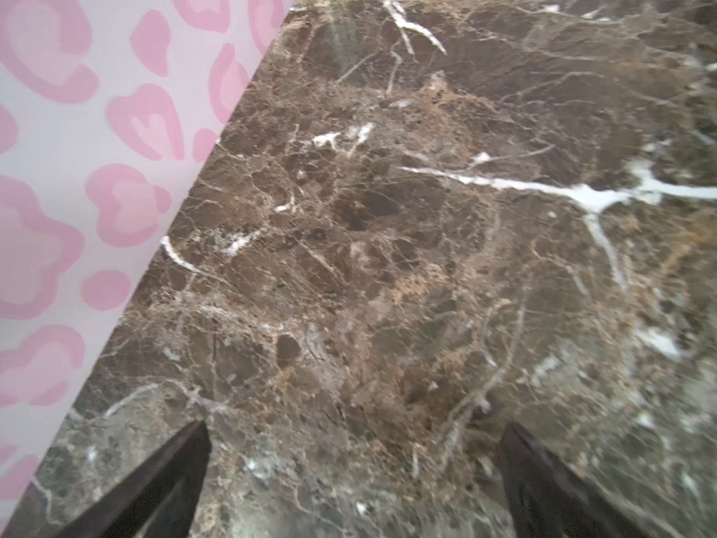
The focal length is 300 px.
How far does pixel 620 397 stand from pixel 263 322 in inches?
7.00

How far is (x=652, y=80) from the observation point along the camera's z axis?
0.168 m

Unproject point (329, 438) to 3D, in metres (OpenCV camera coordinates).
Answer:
(-0.015, 0.081, 0.153)

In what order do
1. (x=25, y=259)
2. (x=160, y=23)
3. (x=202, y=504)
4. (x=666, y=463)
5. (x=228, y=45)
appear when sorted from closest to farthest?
(x=666, y=463)
(x=202, y=504)
(x=25, y=259)
(x=160, y=23)
(x=228, y=45)

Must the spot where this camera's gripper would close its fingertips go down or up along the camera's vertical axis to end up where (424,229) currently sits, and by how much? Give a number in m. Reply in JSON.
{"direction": "up", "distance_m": 0.072}

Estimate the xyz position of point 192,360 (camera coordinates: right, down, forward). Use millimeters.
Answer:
(-105, 54, 187)

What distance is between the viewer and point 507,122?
0.182 m

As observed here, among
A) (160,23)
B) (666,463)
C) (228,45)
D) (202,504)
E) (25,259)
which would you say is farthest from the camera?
(228,45)

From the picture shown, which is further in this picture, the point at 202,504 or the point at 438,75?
the point at 438,75

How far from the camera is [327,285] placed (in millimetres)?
179

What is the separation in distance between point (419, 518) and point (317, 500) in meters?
0.048

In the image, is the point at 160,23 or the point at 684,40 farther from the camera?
the point at 160,23

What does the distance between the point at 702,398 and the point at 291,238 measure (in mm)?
206

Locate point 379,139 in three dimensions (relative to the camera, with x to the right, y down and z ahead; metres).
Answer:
(0.014, -0.082, 0.203)

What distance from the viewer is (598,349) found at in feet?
0.447

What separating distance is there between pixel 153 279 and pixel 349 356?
0.518 ft

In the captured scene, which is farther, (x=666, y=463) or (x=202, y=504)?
(x=202, y=504)

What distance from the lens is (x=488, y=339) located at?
0.149m

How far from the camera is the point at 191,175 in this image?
0.839 feet

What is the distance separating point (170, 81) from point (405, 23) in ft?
0.638

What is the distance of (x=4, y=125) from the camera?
0.174 meters

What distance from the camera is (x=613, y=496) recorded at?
0.121 metres

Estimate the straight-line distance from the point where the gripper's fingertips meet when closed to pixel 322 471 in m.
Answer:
0.071

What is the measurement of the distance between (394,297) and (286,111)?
0.543ft

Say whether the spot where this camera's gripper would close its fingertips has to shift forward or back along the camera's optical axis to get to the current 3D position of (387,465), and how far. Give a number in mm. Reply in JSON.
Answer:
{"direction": "forward", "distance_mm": 48}

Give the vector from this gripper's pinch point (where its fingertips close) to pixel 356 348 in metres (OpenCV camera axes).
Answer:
(0.001, -0.010, 0.068)

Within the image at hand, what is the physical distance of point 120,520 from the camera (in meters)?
0.060
